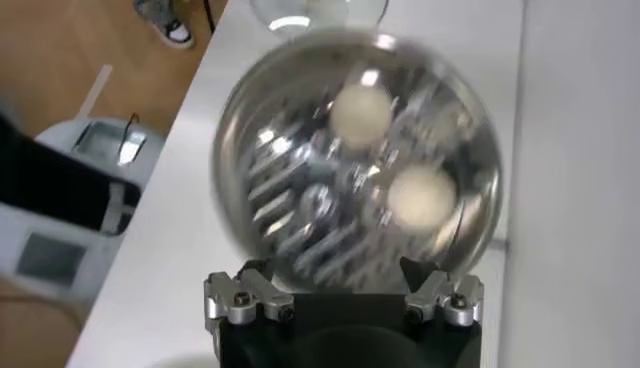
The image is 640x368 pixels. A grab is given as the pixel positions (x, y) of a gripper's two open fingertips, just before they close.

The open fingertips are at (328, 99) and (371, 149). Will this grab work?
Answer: Yes

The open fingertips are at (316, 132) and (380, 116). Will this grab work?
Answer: No

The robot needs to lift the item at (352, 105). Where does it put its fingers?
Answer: [[324, 105], [393, 133]]

